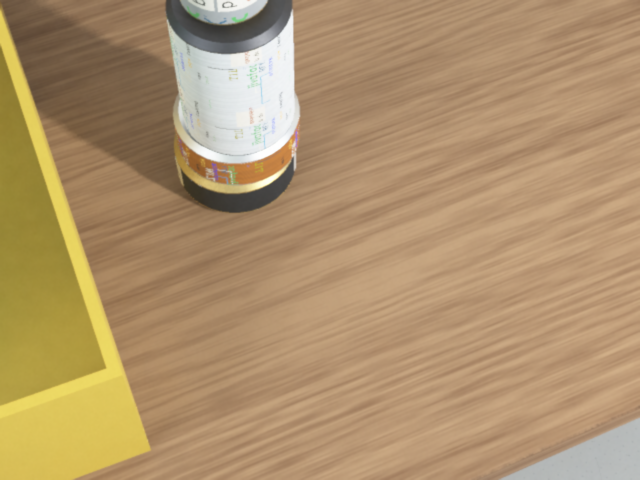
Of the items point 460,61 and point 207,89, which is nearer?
point 207,89

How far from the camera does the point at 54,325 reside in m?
0.71

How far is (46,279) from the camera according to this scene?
2.398 feet

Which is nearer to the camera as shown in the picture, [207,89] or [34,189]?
[207,89]

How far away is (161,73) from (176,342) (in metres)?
0.23

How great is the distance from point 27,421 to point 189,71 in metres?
0.22

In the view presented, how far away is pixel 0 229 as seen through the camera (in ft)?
2.46

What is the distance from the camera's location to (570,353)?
71.1 cm

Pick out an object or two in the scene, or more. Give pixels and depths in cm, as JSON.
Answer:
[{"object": "can", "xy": [235, 77], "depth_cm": 62.8}]

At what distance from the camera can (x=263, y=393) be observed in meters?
0.69

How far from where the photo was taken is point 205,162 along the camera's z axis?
0.71 metres

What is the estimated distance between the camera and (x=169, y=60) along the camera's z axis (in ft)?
2.73

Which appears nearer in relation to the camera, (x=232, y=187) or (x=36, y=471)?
(x=36, y=471)

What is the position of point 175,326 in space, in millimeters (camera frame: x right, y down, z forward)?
(-96, 58, 718)

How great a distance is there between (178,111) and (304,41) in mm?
163

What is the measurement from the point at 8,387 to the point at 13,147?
0.618ft

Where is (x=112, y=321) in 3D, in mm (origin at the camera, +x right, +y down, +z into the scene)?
(-138, 54, 719)

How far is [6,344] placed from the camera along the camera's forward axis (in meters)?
0.71
